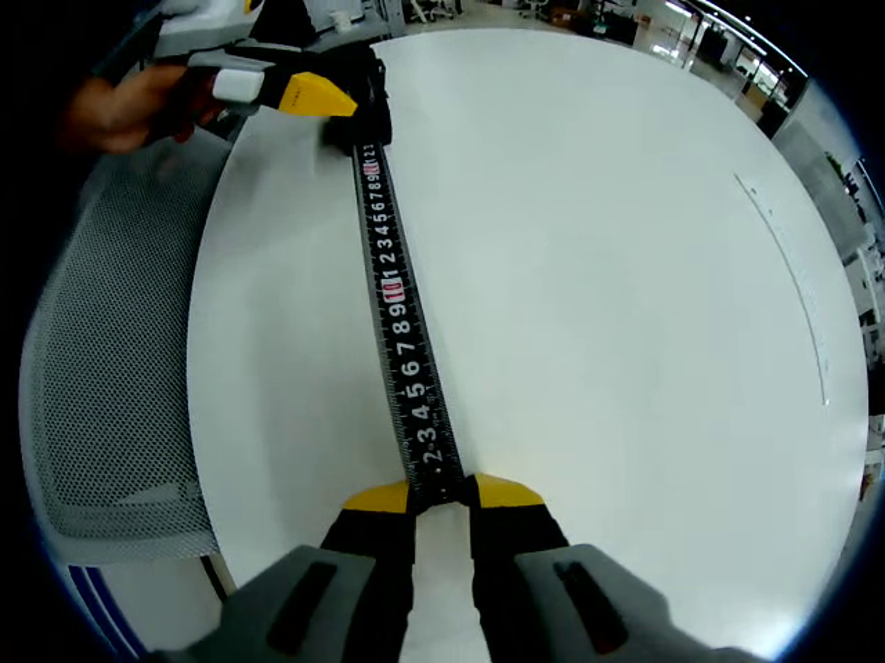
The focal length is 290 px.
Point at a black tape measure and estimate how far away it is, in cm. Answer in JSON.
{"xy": [422, 424], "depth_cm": 11.9}
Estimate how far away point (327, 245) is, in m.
0.168
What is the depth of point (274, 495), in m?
0.130
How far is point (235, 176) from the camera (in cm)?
20.6
